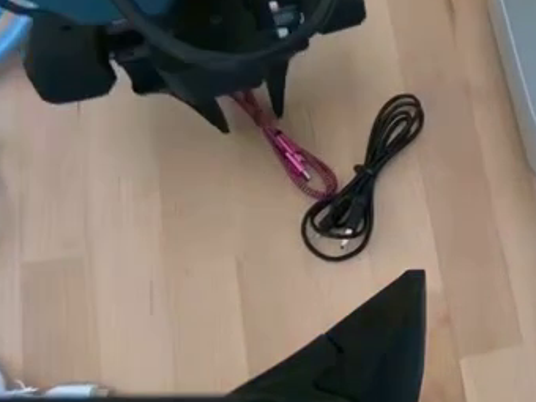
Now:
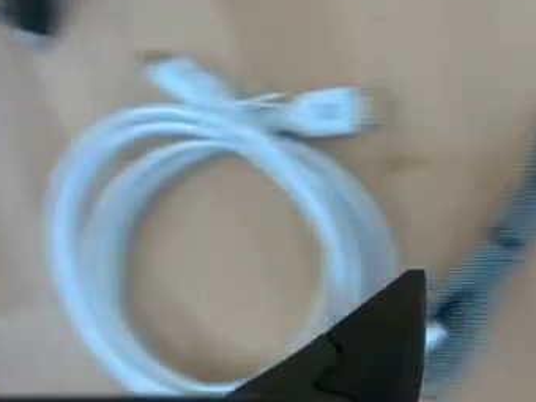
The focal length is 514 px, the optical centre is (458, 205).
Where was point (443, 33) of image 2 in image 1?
[164, 355]
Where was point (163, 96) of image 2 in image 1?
out of view
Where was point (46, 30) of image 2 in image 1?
out of view
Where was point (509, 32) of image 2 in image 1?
[206, 359]
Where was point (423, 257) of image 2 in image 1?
out of view
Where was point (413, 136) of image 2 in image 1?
out of view
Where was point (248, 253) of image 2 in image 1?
out of view
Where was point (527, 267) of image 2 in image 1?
out of view
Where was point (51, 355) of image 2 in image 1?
out of view
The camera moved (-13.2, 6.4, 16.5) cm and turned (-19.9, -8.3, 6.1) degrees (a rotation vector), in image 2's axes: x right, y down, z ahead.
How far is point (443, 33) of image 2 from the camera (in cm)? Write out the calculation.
Match in image 1: (164, 355)
Lens distortion: small
Without the rotation = (164, 355) rotated by (19.9, 8.3, -6.1) degrees = (273, 192)
Disparity in x = 273 - 443 = -170 px
Pixels from centre = 273 - 458 = -185 px
Depth = (focal length * move right - pixels from centre * move ahead) / disparity = (514 * (-13.2) - (-185) * 16.5) / (-170) = (-6784.8 - (-3052.5)) / (-170) = -3732.3 / (-170) = 22.0 cm
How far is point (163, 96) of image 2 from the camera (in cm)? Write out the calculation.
Match in image 1: out of view, so can't triangulate
Depth ~ 22.9 cm
